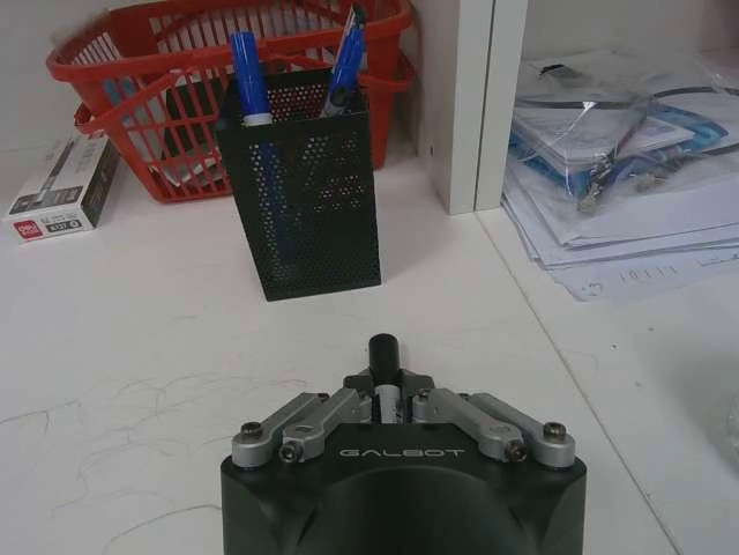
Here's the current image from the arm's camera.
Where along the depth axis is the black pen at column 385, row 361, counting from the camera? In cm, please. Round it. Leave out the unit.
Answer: 21
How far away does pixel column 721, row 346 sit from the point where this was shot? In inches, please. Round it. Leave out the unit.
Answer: 9
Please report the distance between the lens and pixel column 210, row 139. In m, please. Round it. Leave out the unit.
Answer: 0.33
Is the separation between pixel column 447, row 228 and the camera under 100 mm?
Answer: Nope.
